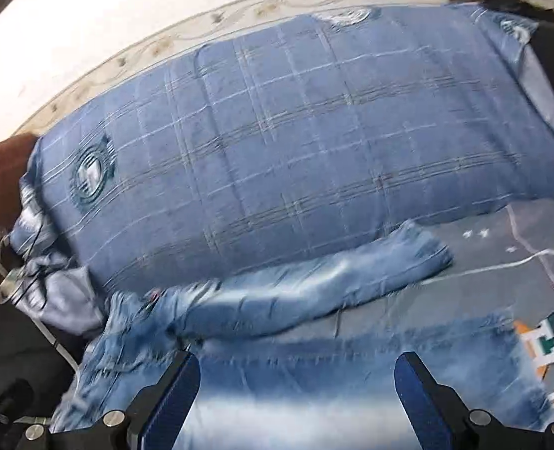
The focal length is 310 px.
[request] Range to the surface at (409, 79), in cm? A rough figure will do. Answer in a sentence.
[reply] The depth is 50 centimetres.
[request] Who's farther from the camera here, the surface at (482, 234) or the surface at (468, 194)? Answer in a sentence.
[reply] The surface at (468, 194) is further.
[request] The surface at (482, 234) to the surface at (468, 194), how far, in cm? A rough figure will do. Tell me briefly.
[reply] 11 centimetres
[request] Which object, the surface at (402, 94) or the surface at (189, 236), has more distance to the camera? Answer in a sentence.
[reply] The surface at (189, 236) lies farther out.
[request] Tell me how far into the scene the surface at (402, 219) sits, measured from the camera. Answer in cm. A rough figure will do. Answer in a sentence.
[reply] It's 52 centimetres away.
